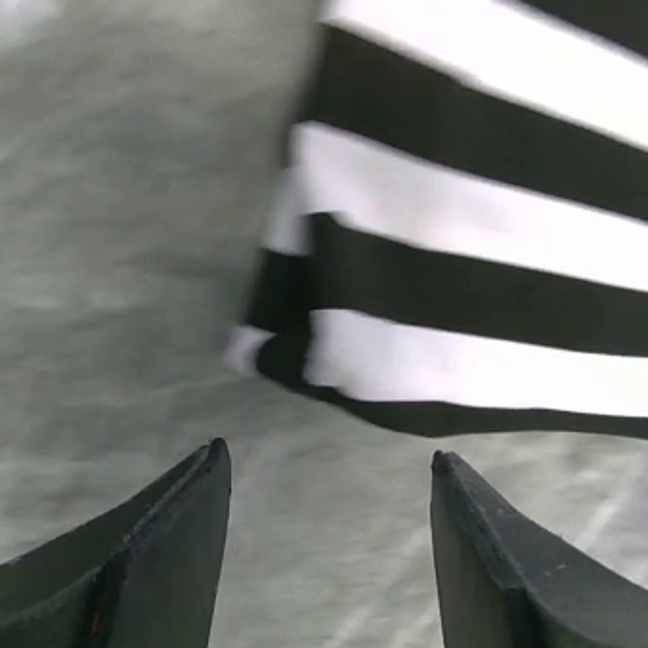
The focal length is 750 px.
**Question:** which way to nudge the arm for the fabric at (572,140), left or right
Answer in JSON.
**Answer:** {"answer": "right"}

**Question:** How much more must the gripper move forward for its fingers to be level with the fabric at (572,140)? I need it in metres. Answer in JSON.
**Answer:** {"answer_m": 0.092}

